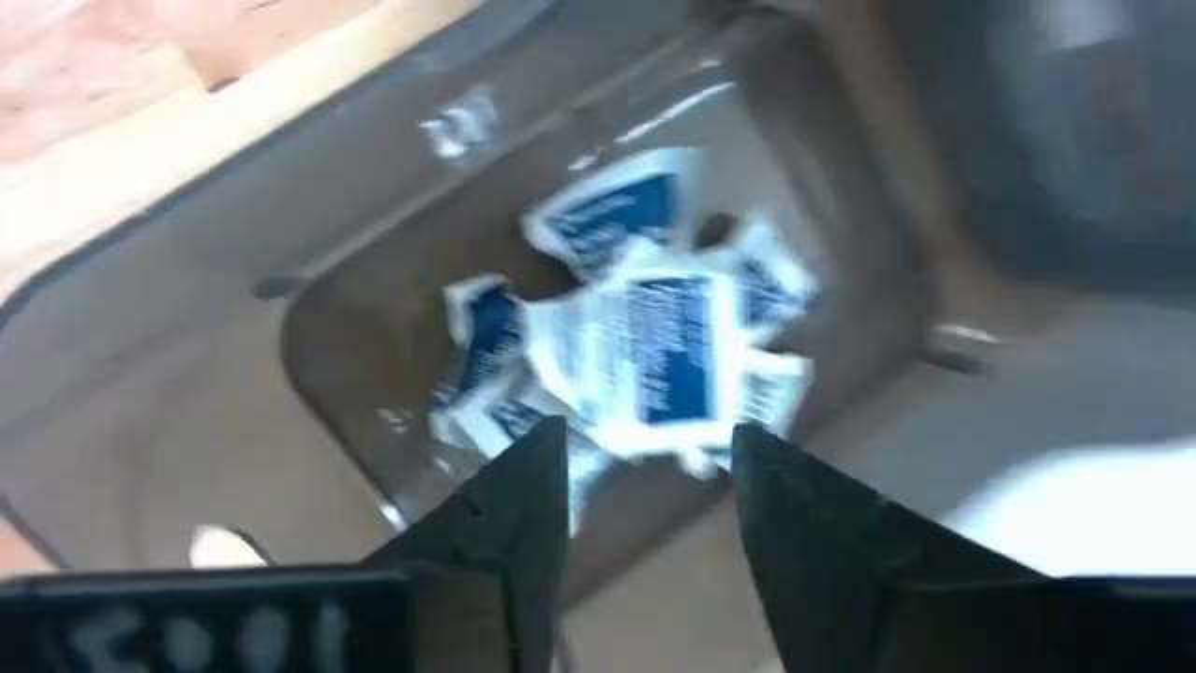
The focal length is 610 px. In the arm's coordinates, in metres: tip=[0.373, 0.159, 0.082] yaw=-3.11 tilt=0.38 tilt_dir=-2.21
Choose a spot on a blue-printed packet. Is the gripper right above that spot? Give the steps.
Blue-printed packet: pixel (778, 283)
Spot straight below the gripper: (582, 397)
Offset right in the picture: about 0.060 m
Offset up in the picture: about 0.033 m
Picture right, in the arm's axes = (cos(yaw), sin(yaw)) = (cos(-3.11), sin(-3.11)) = (-1.000, -0.032)
Picture up, in the arm's axes = (-sin(yaw), cos(yaw)) = (0.032, -1.000)
Move = offset right * picture right + offset up * picture up = 0.060 * (-1.000, -0.032) + 0.033 * (0.032, -1.000) = (-0.059, -0.035) m
New position = tip + move = (0.373, 0.159) + (-0.059, -0.035) = (0.314, 0.124) m
Distance to move = sqrt((-0.059)^2 + (-0.035)^2) = 0.069 m
Lined up (within 0.02 m)? 0.069 >= 0.02, so no
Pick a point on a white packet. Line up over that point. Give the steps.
White packet: pixel (632, 199)
Spot straight below the gripper: (582, 397)
Offset right in the picture: about 0.012 m
Offset up in the picture: about 0.056 m
Picture right, in the arm's axes = (cos(yaw), sin(yaw)) = (cos(-3.11), sin(-3.11)) = (-1.000, -0.032)
Picture up, in the arm's axes = (-sin(yaw), cos(yaw)) = (0.032, -1.000)
Move = offset right * picture right + offset up * picture up = 0.012 * (-1.000, -0.032) + 0.056 * (0.032, -1.000) = (-0.010, -0.056) m
New position = tip + move = (0.373, 0.159) + (-0.010, -0.056) = (0.363, 0.103) m
Distance to move = sqrt((-0.010)^2 + (-0.056)^2) = 0.057 m
Lined up to begin with (within 0.02 m)? 0.057 >= 0.02, so no
